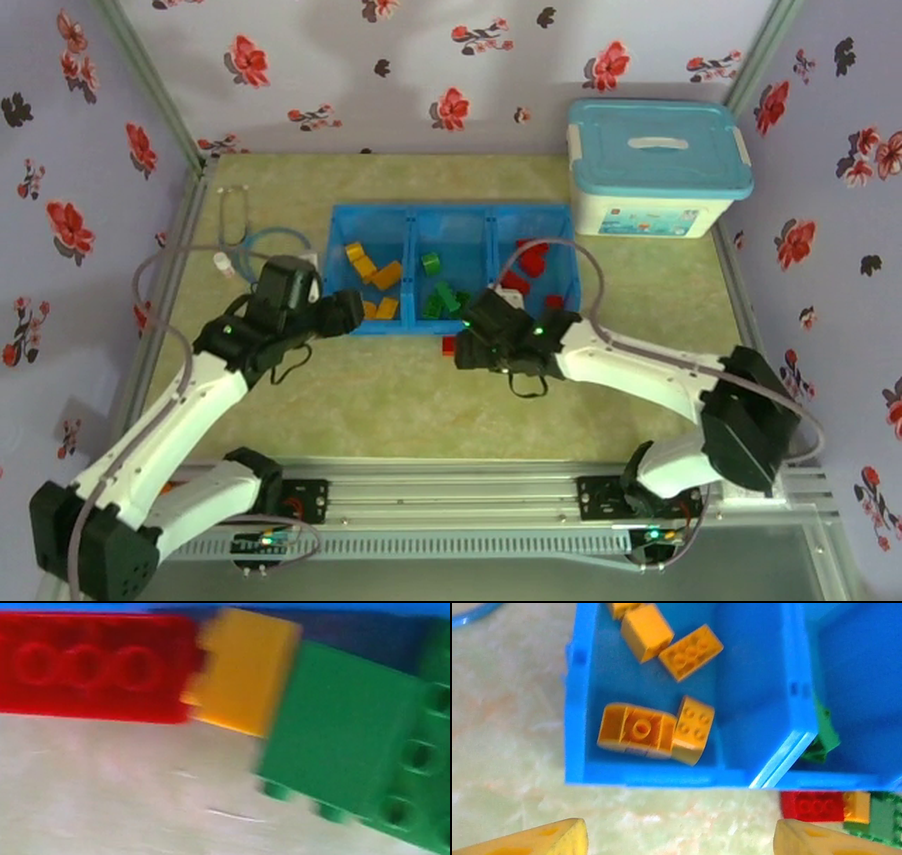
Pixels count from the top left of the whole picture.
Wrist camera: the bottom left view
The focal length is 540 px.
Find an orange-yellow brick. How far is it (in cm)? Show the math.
Position in the image: (247, 671)
Edges: (222, 728), (257, 613)
Span in pixels = sqrt((257 - 222)^2 + (728 - 613)^2) = 120 px
Physical span: about 3.2 cm
Distance from the camera = focal length * physical span / span in pixels = 540 * 3.2 / 120 = 14.4 cm
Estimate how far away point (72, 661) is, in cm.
16.4
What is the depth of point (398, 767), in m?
0.14
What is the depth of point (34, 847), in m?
0.19
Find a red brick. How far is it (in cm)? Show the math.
Position in the image: (90, 665)
Edges: (94, 717), (97, 614)
Span in pixels = sqrt((97 - 94)^2 + (717 - 614)^2) = 103 px
Physical span: about 3.1 cm
Distance from the camera = focal length * physical span / span in pixels = 540 * 3.1 / 103 = 16.3 cm
